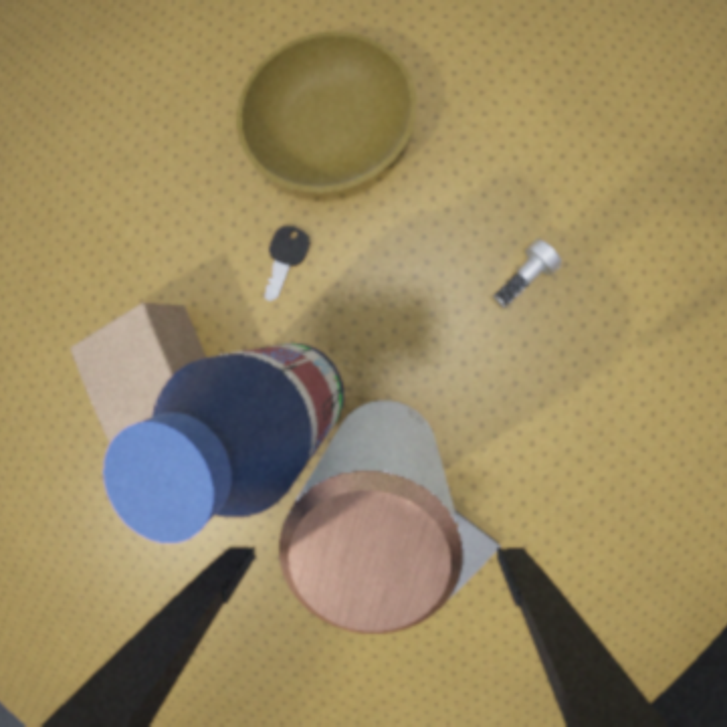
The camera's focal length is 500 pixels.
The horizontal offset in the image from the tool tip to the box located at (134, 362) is 11.6 cm left.
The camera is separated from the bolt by 24.4 cm.
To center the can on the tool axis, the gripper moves 0.1 cm right and 1.7 cm up.
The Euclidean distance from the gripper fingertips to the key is 16.5 cm.
